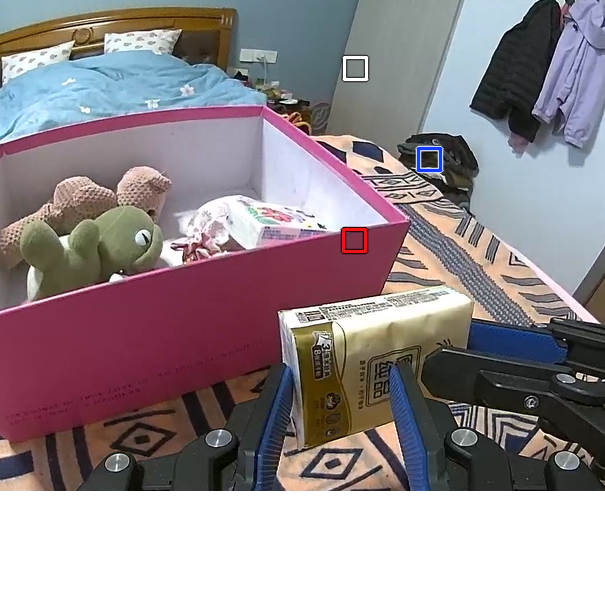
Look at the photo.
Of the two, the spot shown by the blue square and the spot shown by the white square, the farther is the spot shown by the white square.
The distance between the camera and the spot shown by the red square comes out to 195 millimeters.
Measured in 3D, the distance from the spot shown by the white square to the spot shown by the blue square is 1057 millimeters.
